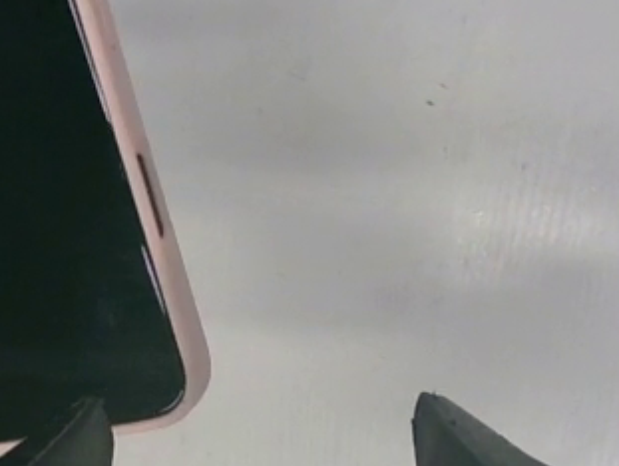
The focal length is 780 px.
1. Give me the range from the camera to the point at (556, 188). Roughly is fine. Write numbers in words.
thirty-three centimetres
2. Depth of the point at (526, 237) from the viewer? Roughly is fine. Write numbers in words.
thirty-three centimetres
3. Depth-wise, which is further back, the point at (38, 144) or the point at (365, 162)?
the point at (365, 162)
